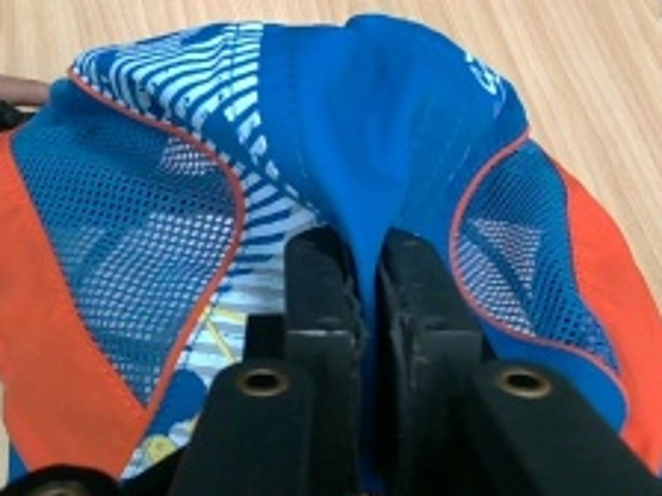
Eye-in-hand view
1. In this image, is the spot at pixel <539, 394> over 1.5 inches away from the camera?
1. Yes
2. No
1
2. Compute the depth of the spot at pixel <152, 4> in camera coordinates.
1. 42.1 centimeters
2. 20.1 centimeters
1
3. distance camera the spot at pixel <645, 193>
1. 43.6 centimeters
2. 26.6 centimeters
1
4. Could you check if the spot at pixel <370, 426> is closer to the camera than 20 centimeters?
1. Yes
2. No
1
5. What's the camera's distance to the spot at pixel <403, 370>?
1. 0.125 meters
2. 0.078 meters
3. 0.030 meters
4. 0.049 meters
2
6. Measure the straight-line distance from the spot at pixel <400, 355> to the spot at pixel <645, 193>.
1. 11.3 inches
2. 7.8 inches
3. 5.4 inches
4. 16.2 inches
4
